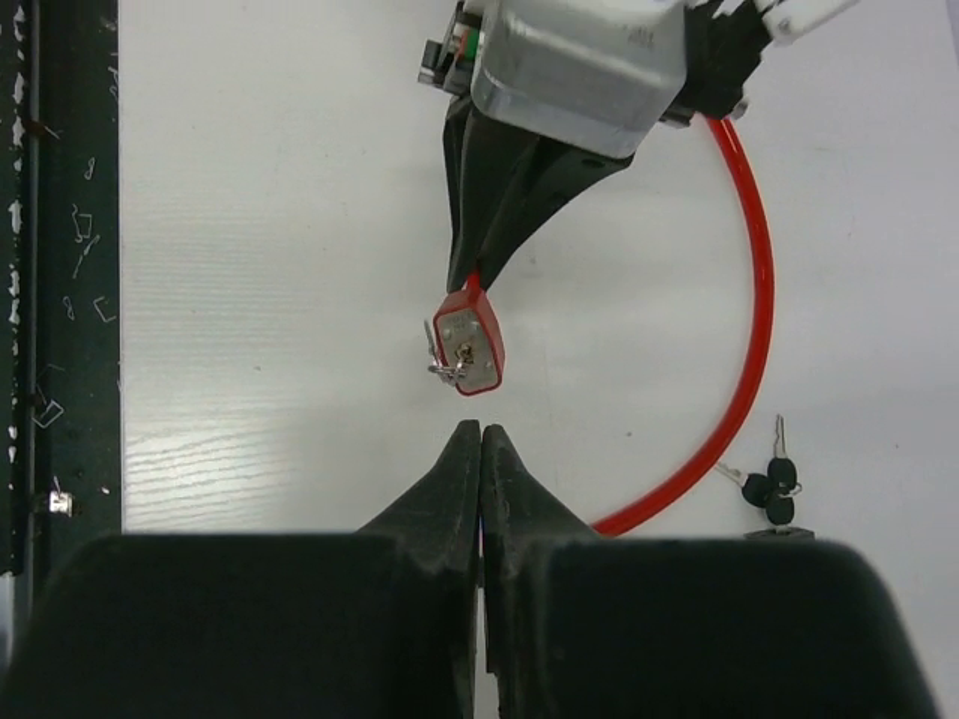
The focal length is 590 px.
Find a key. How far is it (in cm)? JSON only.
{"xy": [757, 487], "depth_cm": 40.4}
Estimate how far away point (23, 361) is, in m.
0.292
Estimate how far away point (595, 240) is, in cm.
39.8
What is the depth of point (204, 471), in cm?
30.6
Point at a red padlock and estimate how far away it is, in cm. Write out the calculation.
Position in the image: (471, 355)
Endpoints: (465, 288), (472, 394)
Size in pixels = √((472 - 465)² + (394 - 288)²) = 106 px
Physical size ≈ 4.1 cm
Depth = focal length · physical size / size in pixels = 590 · 4.1 / 106 = 22.8 cm
